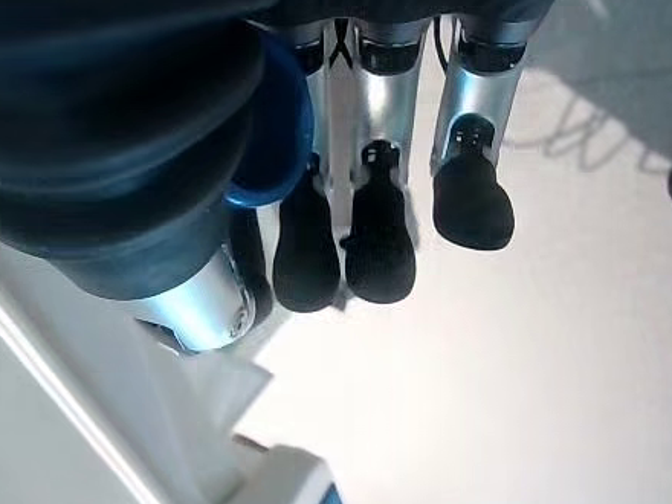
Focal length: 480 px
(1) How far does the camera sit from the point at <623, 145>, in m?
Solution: 0.549
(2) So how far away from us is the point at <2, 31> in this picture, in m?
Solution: 0.040
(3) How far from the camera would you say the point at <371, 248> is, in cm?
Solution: 12.1
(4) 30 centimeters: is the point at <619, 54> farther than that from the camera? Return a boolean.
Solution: true
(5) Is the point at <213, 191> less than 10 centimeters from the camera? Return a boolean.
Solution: true
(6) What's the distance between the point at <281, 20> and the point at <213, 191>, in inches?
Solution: 1.8
